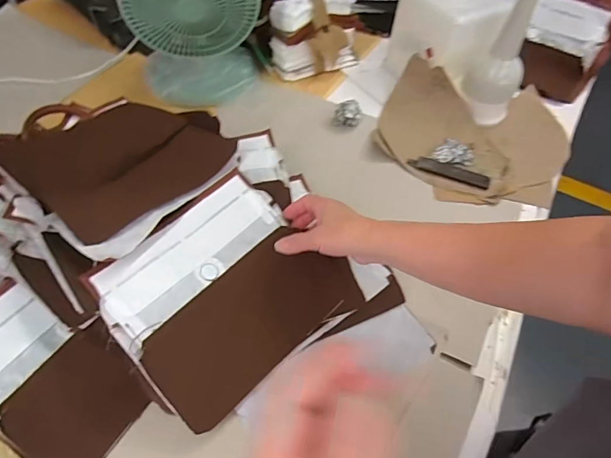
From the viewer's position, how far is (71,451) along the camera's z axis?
18.25 inches

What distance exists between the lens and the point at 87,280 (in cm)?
46.0

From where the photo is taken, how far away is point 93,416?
482 mm

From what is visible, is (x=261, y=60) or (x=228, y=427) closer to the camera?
(x=228, y=427)

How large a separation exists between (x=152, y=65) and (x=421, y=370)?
697mm

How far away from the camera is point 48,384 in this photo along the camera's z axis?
1.568 feet

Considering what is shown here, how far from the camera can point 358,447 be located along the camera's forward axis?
497 millimetres

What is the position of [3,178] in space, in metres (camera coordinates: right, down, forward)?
(-0.346, -0.058, 0.478)

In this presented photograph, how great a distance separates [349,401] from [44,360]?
36.1 centimetres

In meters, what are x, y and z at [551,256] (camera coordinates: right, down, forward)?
(0.204, 0.023, 0.370)

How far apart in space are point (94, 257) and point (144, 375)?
13.8cm

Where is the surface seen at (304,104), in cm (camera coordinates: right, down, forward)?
(-0.3, -23.6, 82.3)

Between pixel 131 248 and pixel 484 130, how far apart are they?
621 millimetres

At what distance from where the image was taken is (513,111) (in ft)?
2.650

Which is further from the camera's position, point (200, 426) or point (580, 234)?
point (200, 426)

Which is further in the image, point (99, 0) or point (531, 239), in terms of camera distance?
point (99, 0)

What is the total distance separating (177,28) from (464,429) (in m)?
0.718

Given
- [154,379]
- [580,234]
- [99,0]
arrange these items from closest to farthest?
[580,234], [154,379], [99,0]

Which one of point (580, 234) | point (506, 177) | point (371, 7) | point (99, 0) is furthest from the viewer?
point (371, 7)

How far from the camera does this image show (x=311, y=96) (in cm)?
82.1

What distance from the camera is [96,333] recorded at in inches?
20.36

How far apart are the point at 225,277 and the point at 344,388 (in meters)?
0.199

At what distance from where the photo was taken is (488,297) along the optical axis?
0.412 m
